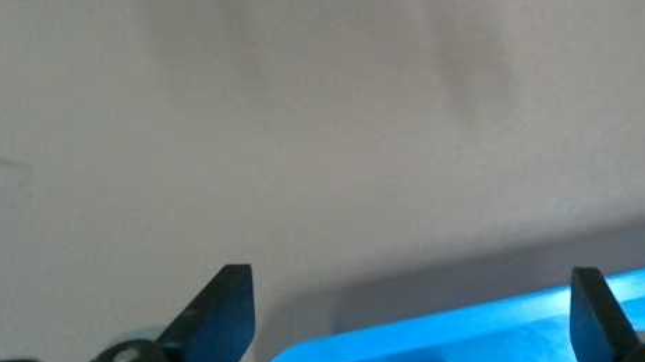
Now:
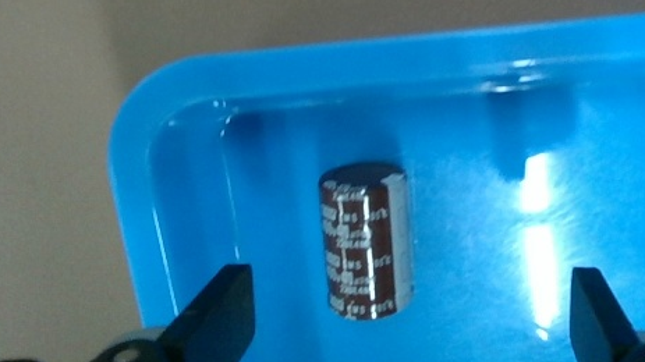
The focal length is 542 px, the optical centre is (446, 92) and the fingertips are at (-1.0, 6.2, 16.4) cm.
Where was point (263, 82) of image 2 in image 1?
[352, 357]
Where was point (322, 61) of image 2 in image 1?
[389, 338]
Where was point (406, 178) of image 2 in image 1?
out of view
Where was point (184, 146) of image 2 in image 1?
out of view
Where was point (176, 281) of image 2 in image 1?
out of view
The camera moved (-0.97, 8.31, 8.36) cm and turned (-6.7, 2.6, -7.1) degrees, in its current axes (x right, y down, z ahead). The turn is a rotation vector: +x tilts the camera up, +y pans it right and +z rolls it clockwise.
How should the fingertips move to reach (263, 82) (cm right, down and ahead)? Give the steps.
In image 1: (352, 357)
Lens distortion: small
With the camera's turn undone = (352, 357) rotated by (6.7, -2.6, 7.1) degrees = (304, 270)
Parallax in y = 270 − 82 = 188 px
Pixels from centre = 270 − 92 = 178 px
Depth = (focal length × move down − pixels from centre × move ahead) / parallax = (542 × 8.31 − 178 × 8.36) / 188 = (4504.02 − 1488.08) / 188 = 3015.94 / 188 = 16.0 cm
Right of the camera = (x − centre x) × depth / focal length = (263 − 446) × 16.0 / 542 = -5.4 cm
Down from the camera = (y − centre y) × depth / focal length = (82 − 92) × 16.0 / 542 = -0.3 cm
Offset = (right, down, depth) − fingertips = (-5.4, -0.3, 16.0) − (-1.0, 6.2, 16.4) = (-4.4, -6.5, -0.4) cm
Would the fingertips close on that exact spot? no
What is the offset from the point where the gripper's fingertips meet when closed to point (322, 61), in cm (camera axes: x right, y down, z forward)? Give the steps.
In image 1: (389, 338)
Lens distortion: small
With the camera's turn undone = (389, 338) rotated by (6.7, -2.6, 7.1) degrees = (342, 257)
Parallax in y = 257 − 61 = 196 px
Pixels from centre = 257 − 92 = 165 px
Depth = (focal length × move down − pixels from centre × move ahead) / parallax = (542 × 8.31 − 165 × 8.36) / 196 = (4504.02 − 1379.4) / 196 = 3124.62 / 196 = 15.9 cm
Right of the camera = (x − centre x) × depth / focal length = (322 − 446) × 15.9 / 542 = -3.6 cm
Down from the camera = (y − centre y) × depth / focal length = (61 − 92) × 15.9 / 542 = -0.9 cm
Offset = (right, down, depth) − fingertips = (-3.6, -0.9, 15.9) − (-1.0, 6.2, 16.4) = (-2.6, -7.1, -0.5) cm
Would the fingertips close on that exact spot? no
